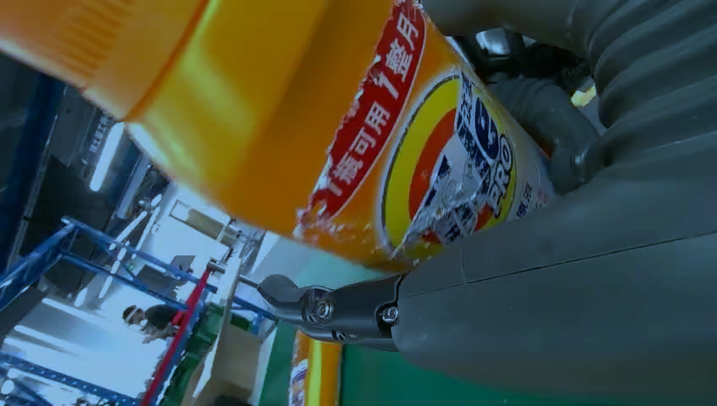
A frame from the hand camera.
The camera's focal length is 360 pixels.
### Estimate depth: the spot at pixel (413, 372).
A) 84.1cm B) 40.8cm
B)

